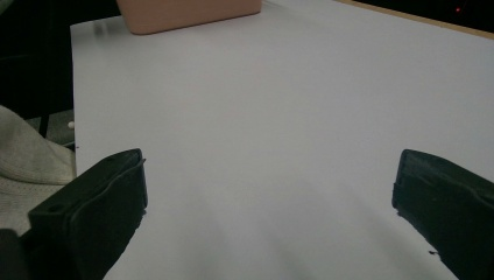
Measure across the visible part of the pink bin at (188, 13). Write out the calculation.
Physical span ~ 19.7 cm
Opposite edges: (122, 17), (240, 17)
Span in pixels = 240 - 122 = 118 px
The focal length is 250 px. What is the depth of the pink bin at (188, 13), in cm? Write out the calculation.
Distance = focal length * physical span / span in pixels = 250 * 19.7 / 118 = 41.7 cm
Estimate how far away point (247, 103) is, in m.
0.249
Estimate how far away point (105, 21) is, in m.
0.453
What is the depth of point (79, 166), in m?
0.186
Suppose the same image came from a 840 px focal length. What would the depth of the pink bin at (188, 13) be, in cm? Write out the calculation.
Distance = focal length * physical span / span in pixels = 840 * 19.7 / 118 = 140.2 cm
